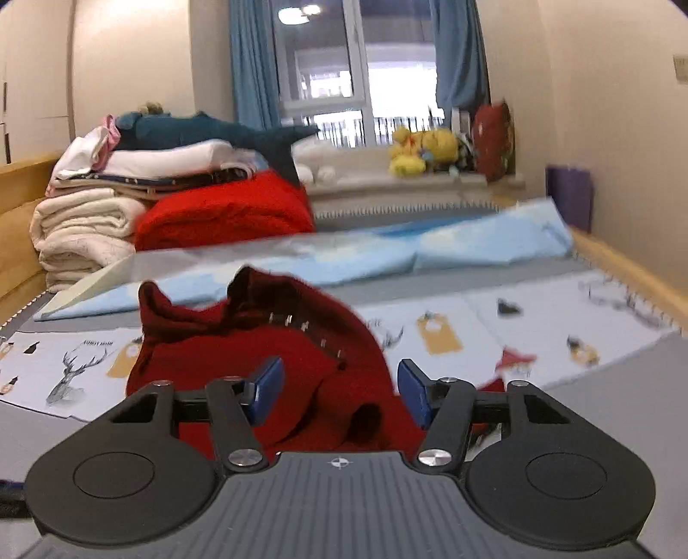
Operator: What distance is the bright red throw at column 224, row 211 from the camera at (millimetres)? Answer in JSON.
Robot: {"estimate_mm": 863}
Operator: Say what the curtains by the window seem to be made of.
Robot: Fabric
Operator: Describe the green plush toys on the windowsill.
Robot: The plush toys on the windowsill are yellow, not green.
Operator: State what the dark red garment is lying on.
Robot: The dark red garment is lying on the bed.
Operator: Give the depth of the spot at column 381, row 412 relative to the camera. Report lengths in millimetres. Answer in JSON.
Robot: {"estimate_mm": 318}
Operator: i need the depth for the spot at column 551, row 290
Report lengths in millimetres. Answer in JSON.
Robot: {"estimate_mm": 618}
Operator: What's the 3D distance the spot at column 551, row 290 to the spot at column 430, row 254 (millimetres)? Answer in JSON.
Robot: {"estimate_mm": 320}
